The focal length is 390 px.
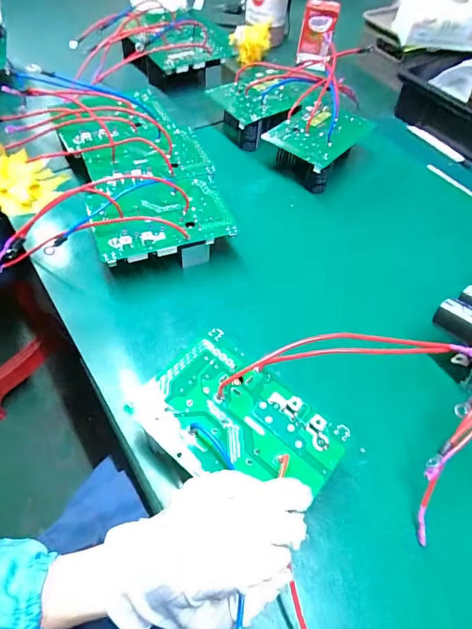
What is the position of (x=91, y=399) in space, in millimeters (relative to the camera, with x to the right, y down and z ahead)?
(-420, 249, 1124)

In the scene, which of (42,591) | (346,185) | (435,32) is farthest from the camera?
(435,32)

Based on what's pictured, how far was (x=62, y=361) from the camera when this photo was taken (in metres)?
1.071

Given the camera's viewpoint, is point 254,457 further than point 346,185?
No

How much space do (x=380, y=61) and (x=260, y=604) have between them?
0.953m

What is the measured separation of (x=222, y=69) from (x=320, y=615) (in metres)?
0.892

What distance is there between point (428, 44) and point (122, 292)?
0.713 m

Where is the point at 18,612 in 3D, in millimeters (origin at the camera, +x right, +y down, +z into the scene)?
(-151, 207, 268)

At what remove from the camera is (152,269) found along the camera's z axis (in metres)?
0.477

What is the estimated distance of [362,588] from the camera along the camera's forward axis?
307 mm

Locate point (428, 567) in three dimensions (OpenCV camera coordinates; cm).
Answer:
(16.0, 21.0, 32.1)

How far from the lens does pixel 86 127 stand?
1.769ft

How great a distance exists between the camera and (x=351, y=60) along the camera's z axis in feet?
2.579

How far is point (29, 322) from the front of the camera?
1.028m

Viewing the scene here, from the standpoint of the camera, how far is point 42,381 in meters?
1.074

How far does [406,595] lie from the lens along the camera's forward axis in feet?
1.010

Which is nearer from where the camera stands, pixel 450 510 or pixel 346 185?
pixel 450 510

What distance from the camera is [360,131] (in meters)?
0.615

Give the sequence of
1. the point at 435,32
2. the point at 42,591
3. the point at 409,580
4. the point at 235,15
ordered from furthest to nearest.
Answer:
the point at 235,15 > the point at 435,32 > the point at 409,580 > the point at 42,591

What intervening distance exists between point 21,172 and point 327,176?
43.1 cm

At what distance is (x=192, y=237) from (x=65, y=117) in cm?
27.6

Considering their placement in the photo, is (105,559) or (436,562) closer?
(105,559)

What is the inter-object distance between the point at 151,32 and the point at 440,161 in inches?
23.52
